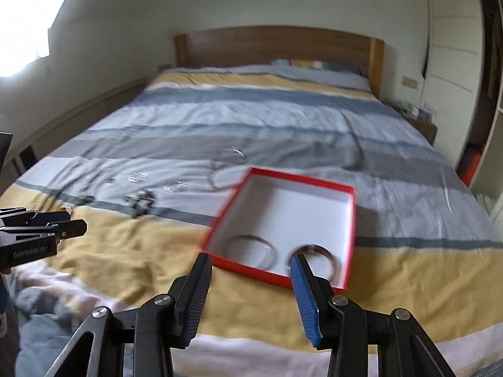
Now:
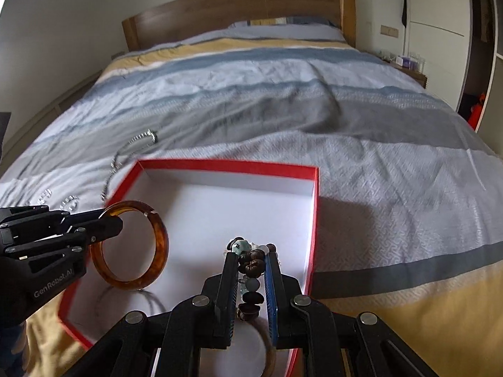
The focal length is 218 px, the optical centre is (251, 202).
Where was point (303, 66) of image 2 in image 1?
[338, 116]
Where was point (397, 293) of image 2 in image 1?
[389, 249]
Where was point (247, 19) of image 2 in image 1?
[288, 58]
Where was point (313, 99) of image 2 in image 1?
[347, 147]
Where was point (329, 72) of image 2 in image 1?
[356, 124]
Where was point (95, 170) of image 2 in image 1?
[193, 167]
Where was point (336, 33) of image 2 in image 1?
[363, 83]
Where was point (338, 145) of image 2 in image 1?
[362, 179]
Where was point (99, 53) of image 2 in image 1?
[146, 60]
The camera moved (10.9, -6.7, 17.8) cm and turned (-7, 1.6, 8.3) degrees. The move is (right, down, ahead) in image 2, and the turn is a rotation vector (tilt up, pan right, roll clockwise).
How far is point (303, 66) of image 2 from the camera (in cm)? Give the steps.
Same point in image 1: (338, 116)
Lens distortion: too large to triangulate
Estimated depth ≈ 55.1 cm
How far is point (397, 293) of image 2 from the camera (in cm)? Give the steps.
Same point in image 1: (389, 249)
Lens distortion: too large to triangulate
Estimated depth ≈ 13.6 cm
